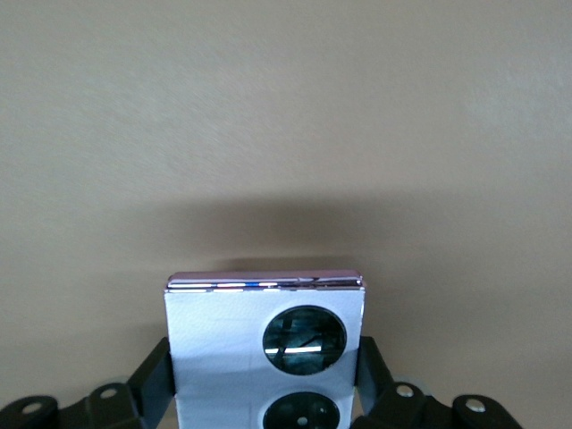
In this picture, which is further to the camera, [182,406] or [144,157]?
[144,157]

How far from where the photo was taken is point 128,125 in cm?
17.4

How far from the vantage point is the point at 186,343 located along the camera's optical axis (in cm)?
13.7

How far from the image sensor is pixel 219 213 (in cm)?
18.4

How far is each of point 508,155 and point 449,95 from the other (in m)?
0.05

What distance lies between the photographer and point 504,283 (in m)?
0.21

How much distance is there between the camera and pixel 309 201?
0.19 metres

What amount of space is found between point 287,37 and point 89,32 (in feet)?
0.32

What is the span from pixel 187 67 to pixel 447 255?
0.17m

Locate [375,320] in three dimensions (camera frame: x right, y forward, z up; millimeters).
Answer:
(50, 200, -59)

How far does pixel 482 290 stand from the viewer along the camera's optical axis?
0.671 ft

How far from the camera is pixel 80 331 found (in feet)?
0.61

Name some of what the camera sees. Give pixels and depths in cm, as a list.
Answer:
- lavender-white flip phone [224, 349]: 13.8 cm

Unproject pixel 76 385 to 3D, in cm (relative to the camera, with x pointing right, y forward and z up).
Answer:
(-11.7, 18.8, -9.2)

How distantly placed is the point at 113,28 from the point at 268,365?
0.17m

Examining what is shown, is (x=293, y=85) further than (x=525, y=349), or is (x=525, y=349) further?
(x=525, y=349)

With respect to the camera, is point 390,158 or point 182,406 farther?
point 390,158

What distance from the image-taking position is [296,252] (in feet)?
0.63
